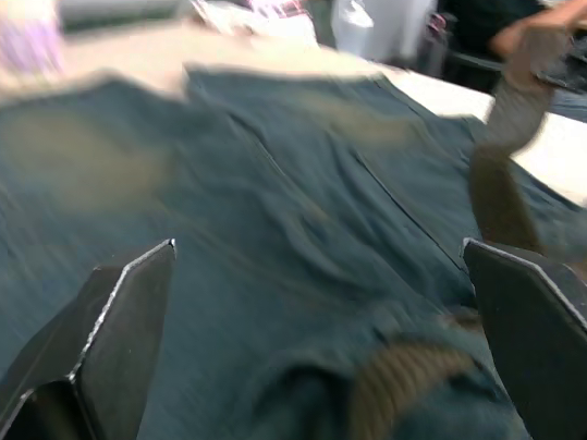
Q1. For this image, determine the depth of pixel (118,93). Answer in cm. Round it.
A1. Approximately 40 cm

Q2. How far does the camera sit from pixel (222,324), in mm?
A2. Approximately 216 mm

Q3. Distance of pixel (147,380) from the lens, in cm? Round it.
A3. Approximately 8 cm

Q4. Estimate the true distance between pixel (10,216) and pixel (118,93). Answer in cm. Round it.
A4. Approximately 19 cm

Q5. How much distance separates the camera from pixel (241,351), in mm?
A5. Approximately 205 mm

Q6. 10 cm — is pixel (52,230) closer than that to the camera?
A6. Nope

